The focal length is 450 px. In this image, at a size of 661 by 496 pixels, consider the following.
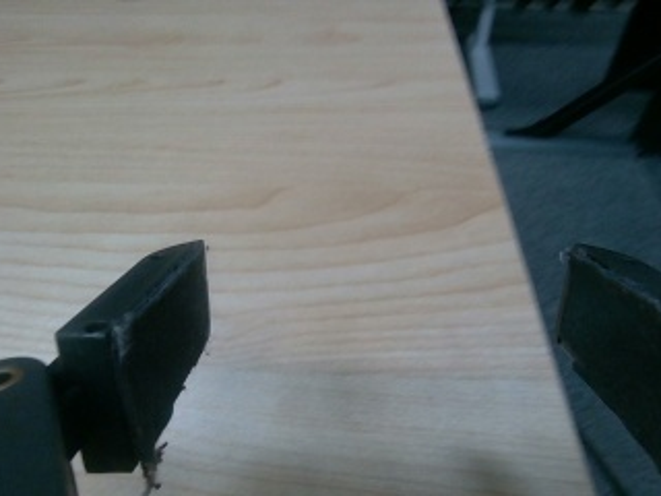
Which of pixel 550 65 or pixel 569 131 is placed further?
pixel 550 65

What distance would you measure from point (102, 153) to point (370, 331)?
0.520 feet

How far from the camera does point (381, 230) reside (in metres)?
0.177

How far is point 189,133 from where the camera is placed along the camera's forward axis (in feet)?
0.744

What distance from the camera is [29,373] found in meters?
0.061

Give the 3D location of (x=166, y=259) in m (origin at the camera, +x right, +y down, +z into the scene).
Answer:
(-0.031, 0.002, 0.086)

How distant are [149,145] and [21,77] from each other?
126 millimetres

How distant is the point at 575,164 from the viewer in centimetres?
117.0

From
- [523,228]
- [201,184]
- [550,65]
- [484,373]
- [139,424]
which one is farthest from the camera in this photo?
[550,65]

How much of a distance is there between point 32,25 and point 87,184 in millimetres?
218

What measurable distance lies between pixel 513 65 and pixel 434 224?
154.3 centimetres

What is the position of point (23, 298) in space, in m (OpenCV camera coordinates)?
(-0.107, 0.018, 0.157)

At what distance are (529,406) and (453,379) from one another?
22mm

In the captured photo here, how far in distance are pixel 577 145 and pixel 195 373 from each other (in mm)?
1348

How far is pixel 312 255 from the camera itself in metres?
0.169

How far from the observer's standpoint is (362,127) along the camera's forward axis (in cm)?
22.8

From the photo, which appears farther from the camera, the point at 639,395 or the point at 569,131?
the point at 569,131

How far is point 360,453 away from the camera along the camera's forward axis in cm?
11.9

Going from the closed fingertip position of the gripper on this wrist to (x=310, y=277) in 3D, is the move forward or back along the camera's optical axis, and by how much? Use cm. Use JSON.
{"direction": "forward", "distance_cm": 4.9}

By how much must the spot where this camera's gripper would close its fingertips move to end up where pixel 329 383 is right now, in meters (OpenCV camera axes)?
(-0.011, 0.034, 0.021)

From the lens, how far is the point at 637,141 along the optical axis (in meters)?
1.229

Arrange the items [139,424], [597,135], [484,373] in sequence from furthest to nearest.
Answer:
[597,135] → [484,373] → [139,424]

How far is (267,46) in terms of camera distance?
297 millimetres

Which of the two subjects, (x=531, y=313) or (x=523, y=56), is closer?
(x=531, y=313)

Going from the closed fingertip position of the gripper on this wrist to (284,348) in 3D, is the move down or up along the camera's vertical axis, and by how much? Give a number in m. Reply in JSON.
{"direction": "down", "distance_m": 0.025}

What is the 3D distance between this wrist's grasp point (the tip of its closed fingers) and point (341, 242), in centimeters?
6.1

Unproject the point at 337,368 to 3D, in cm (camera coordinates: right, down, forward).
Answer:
(0.2, 3.7, 13.6)
